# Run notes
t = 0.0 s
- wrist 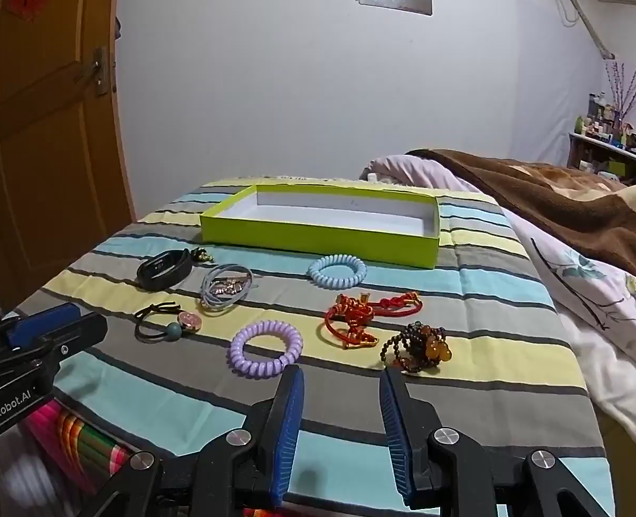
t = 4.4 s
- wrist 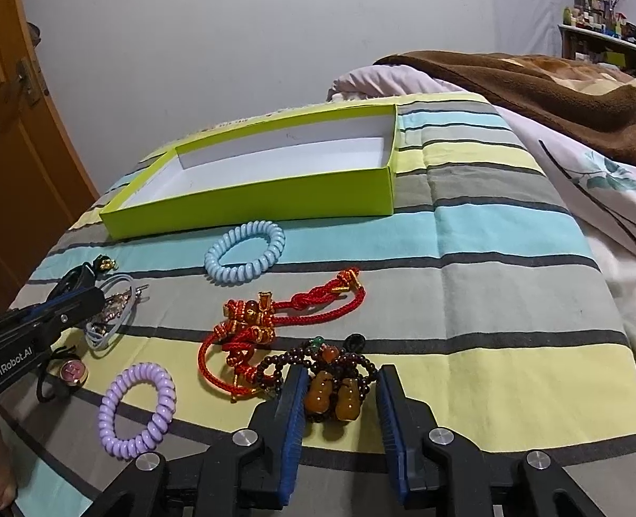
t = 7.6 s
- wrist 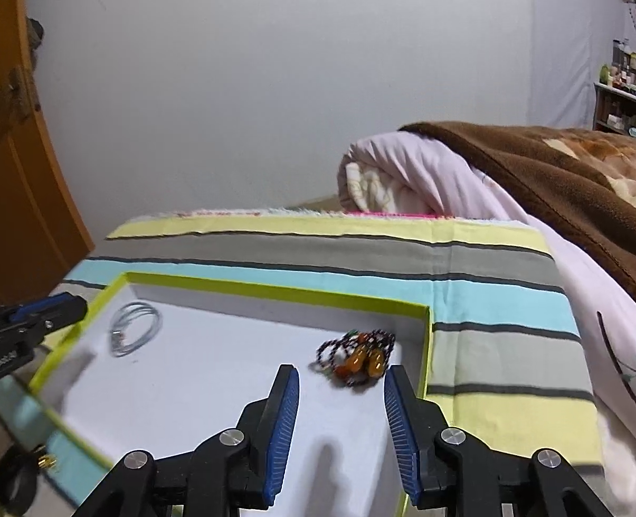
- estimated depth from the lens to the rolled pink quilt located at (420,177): 483 millimeters
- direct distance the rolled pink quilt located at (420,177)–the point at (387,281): 287 millimeters
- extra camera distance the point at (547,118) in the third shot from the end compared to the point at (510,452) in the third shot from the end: 1500 millimeters
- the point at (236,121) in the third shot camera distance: 1137 millimeters
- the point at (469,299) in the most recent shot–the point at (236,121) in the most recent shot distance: 1150 millimeters
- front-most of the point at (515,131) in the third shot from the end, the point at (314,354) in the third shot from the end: the point at (314,354) in the third shot from the end
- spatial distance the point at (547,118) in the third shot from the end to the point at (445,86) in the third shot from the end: 883 millimeters
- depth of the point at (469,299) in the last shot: 225 millimeters
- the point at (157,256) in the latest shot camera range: 354 millimeters
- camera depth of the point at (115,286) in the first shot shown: 311 millimeters
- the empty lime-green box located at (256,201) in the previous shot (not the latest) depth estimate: 219 millimeters
